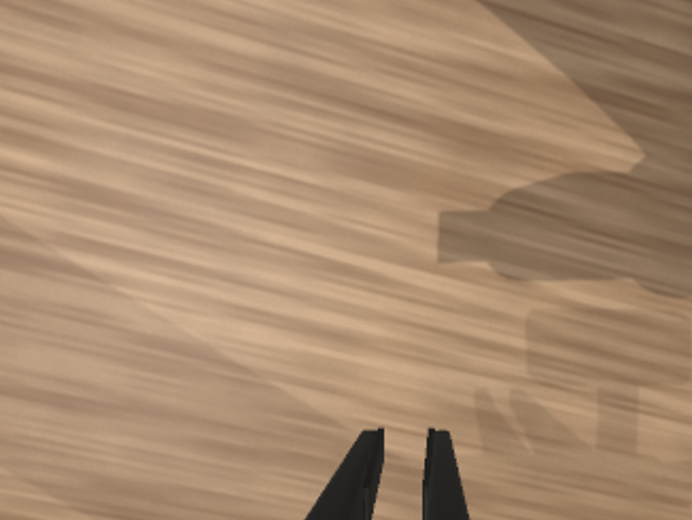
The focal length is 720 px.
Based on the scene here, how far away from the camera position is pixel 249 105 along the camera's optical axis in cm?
26.8

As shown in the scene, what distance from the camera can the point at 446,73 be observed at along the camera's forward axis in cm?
26.3

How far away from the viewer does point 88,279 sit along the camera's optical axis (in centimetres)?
27.8

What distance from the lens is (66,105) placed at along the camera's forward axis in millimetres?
272

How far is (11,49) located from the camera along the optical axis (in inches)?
10.65

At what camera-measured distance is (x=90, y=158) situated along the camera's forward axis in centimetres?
27.3

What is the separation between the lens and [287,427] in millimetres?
280

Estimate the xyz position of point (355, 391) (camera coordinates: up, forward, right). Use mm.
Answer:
(-50, 277, 5)

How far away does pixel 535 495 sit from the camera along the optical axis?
278mm

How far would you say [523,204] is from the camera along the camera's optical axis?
0.27 metres
